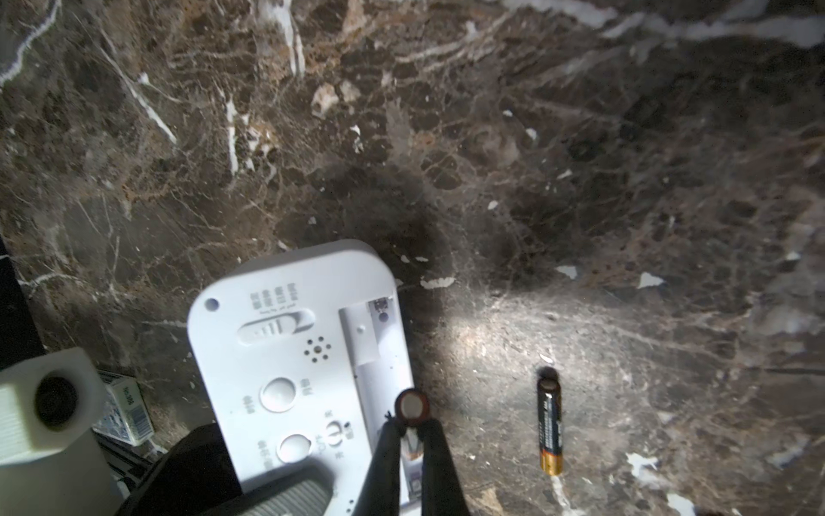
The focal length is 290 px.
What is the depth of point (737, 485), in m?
0.118
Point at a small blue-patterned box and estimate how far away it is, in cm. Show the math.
Location: (127, 413)
Edge pixels: (122, 442), (128, 376)
Span in the image = √((128 − 122)² + (442 − 376)²) = 66 px
Actual span ≈ 7.4 cm
Distance = focal length × actual span / span in the image = 290 × 7.4 / 66 = 32.5 cm
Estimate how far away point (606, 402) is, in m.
0.129
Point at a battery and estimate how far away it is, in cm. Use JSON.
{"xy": [413, 407], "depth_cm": 8.8}
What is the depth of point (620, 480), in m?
0.136
